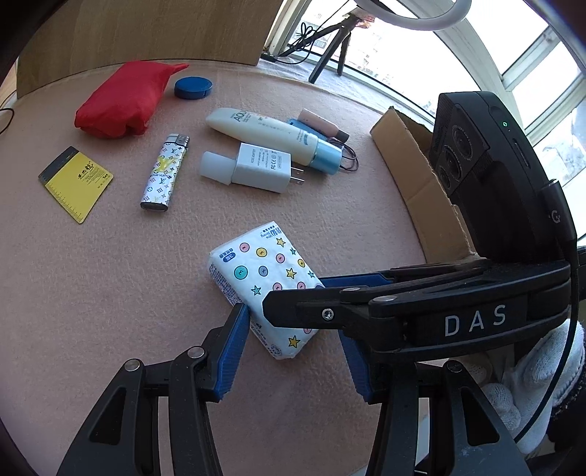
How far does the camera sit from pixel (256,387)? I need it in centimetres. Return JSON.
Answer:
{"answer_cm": 12.0}
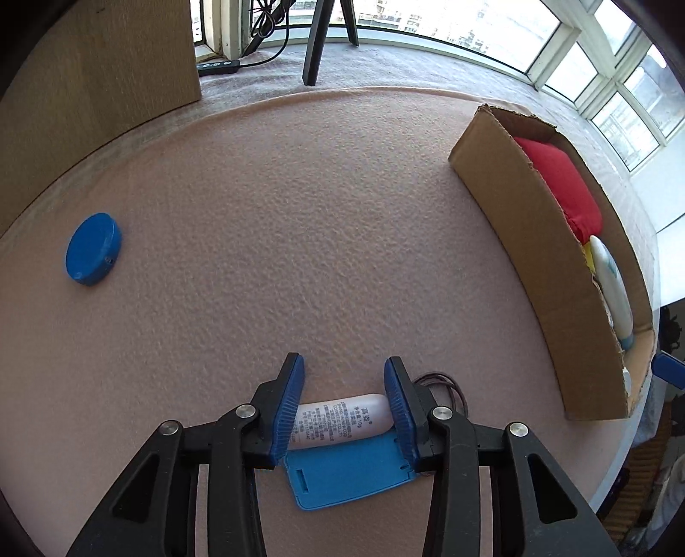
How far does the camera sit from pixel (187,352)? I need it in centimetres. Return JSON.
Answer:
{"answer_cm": 11.4}
